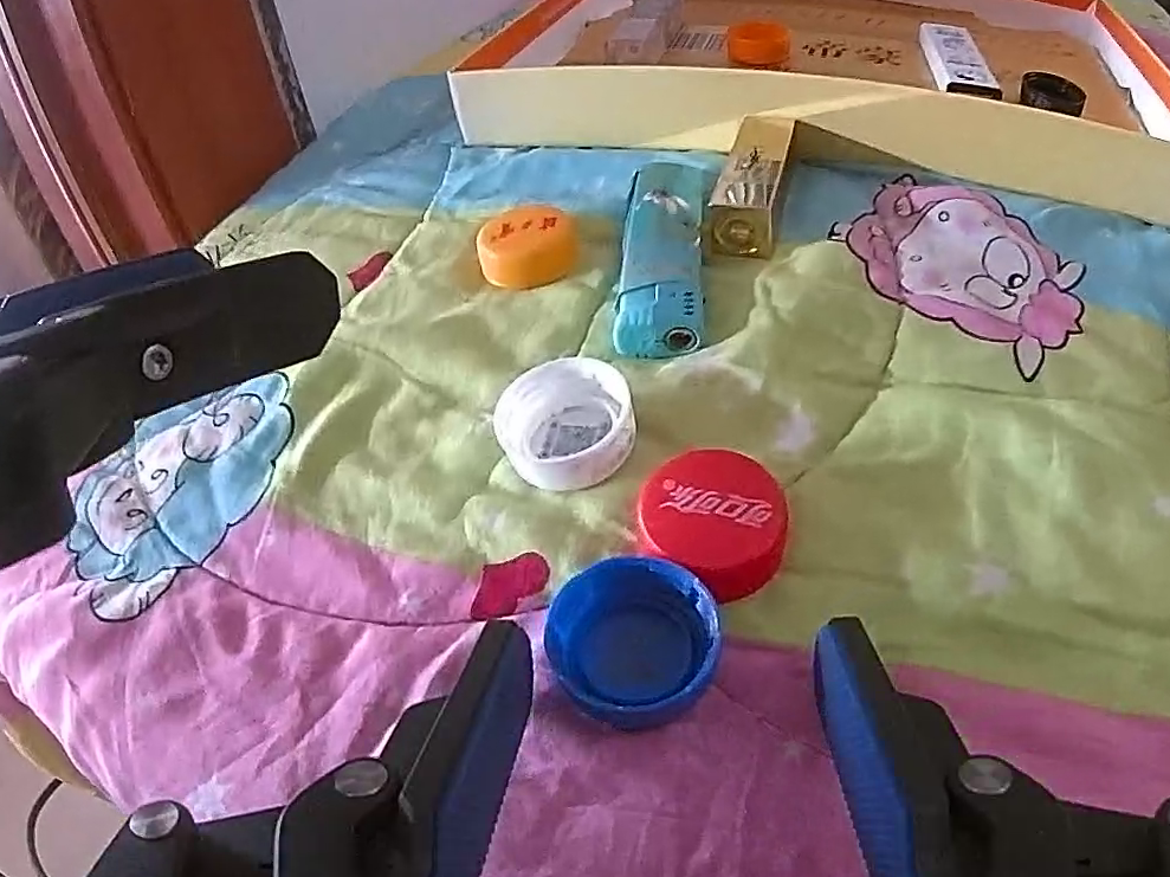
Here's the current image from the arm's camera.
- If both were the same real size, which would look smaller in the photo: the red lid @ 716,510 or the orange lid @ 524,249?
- the orange lid
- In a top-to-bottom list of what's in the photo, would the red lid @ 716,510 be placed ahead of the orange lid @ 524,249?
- no
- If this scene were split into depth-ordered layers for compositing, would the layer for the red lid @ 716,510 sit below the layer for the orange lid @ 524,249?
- no
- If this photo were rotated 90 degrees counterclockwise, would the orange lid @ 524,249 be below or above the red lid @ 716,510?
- below
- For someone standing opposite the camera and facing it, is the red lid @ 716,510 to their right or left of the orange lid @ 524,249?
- left
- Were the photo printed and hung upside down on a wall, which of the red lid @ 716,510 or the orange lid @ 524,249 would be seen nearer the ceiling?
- the red lid
